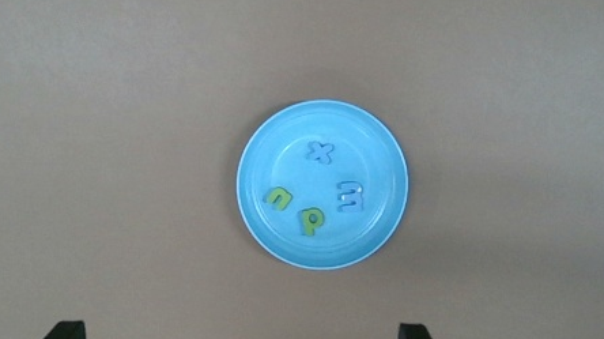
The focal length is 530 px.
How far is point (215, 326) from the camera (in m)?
0.66
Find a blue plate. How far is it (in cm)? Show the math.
Position in the image: (323, 181)
Opposite edges: (237, 184), (407, 184)
Apparent size = 407 − 237 = 170 px
Physical size ≈ 20.1 cm
Depth = focal length × physical size / apparent size = 530 × 20.1 / 170 = 62.7 cm
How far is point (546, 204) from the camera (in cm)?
65.1
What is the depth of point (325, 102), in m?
0.61
